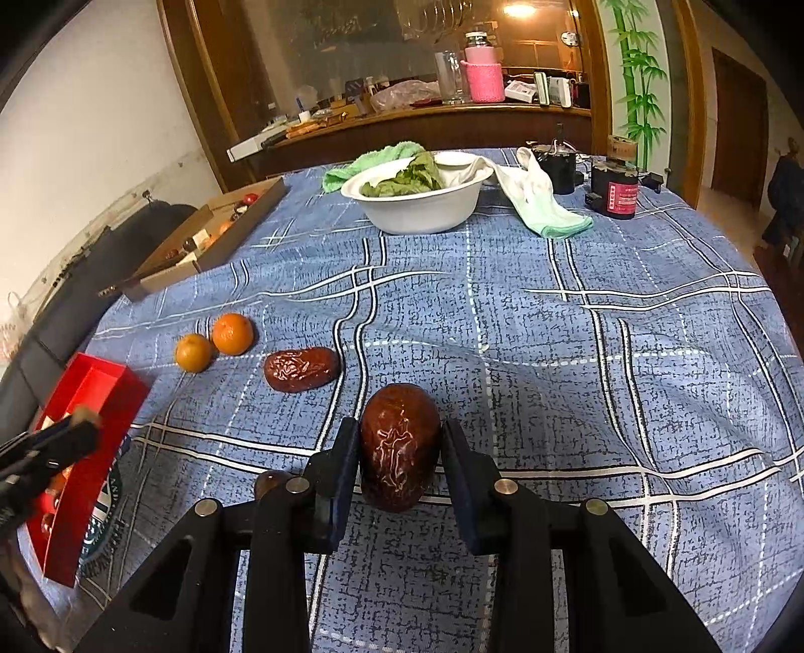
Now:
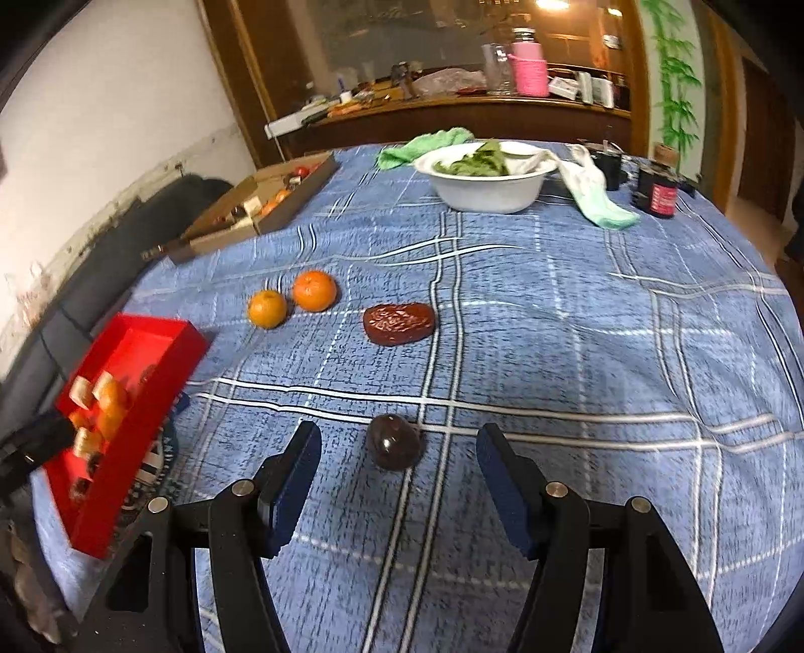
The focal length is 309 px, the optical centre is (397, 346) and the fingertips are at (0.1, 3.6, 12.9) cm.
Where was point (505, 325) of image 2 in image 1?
[407, 368]
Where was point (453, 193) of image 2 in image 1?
[380, 215]
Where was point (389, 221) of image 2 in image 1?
[314, 252]
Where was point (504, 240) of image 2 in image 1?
[429, 264]
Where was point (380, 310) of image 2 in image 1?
[278, 357]
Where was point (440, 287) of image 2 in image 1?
[344, 327]
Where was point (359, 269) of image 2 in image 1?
[273, 310]
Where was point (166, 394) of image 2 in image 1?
[113, 435]
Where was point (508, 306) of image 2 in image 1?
[411, 345]
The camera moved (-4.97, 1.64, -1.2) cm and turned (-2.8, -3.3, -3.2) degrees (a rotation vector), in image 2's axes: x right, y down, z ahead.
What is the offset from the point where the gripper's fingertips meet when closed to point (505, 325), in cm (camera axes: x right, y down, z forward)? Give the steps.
Match in image 1: (407, 368)
Lens distortion: small
Without the rotation = (407, 368) rotated by (2.8, 3.3, 3.2) degrees = (424, 354)
Parallax in x = 424 - 505 = -81 px
Pixels from centre = 424 - 397 = 27 px
Depth = (focal length * move right - pixels from centre * move ahead) / parallax = (309 * (-4.97) - 27 * (-1.2)) / (-81) = (-1535.73 - (-32.4)) / (-81) = -1503.33 / (-81) = 18.6 cm
Right of the camera ≈ 6.8 cm
Down from the camera ≈ -1.3 cm
From the fingertips = (right, down, depth) - fingertips = (6.8, -1.3, 18.6) - (0.1, 3.6, 12.9) = (6.7, -4.9, 5.7) cm
If I closed now, would that point be between the fingertips? no
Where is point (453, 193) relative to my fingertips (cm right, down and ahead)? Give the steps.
Match in image 1: (380, 215)
Lens distortion: too large to triangulate
Estimated depth ≈ 27.0 cm
Right of the camera ≈ 5.5 cm
Down from the camera ≈ -14.9 cm
From the fingertips = (right, down, depth) - fingertips = (5.5, -14.9, 27.0) - (0.1, 3.6, 12.9) = (5.4, -18.5, 14.1) cm
If I closed now, would that point be between the fingertips? no
